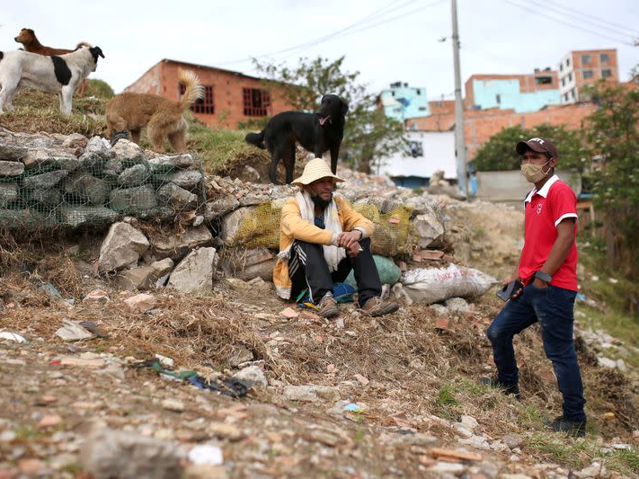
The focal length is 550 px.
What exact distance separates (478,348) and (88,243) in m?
3.63

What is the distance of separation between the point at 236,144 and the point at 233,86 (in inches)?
589

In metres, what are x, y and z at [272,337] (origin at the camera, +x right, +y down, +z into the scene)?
(-0.34, 0.71, 4.00)

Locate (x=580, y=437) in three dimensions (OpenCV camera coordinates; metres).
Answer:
(1.62, 1.23, 3.47)

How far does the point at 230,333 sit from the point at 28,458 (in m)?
2.00

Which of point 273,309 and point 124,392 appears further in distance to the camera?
point 273,309

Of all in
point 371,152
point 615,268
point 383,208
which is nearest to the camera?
point 383,208

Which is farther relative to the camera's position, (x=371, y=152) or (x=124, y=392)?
(x=371, y=152)

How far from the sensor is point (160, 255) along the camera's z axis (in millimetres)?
5091

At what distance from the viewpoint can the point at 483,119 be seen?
4041cm

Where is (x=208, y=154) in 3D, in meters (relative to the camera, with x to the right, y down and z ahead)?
(-1.63, -1.26, 8.12)

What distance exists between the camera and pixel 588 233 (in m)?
12.6

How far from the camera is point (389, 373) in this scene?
396 cm

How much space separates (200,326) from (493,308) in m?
3.42

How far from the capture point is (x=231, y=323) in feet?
12.6

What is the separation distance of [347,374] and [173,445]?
2.04m

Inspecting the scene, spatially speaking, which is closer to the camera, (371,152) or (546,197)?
(546,197)

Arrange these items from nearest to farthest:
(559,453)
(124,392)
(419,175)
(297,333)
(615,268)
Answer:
1. (124,392)
2. (559,453)
3. (297,333)
4. (615,268)
5. (419,175)

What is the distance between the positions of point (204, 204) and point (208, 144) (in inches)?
138

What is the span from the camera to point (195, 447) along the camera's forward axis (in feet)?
6.38

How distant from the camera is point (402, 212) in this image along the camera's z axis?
5.92 meters

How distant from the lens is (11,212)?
4.60 metres

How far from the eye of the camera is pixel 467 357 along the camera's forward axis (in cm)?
473
